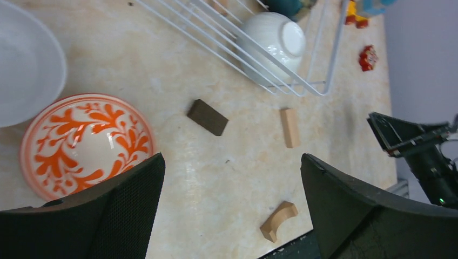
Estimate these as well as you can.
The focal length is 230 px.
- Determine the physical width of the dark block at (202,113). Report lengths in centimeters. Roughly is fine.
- 3 cm
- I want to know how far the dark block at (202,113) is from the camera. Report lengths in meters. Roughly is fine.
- 0.34 m
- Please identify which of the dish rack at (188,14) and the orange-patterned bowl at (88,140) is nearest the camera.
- The orange-patterned bowl
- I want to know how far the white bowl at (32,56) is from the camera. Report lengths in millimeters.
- 244 mm
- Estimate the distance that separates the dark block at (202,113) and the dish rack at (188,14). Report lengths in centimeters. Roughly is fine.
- 15 cm
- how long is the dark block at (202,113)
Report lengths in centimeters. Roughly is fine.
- 6 cm
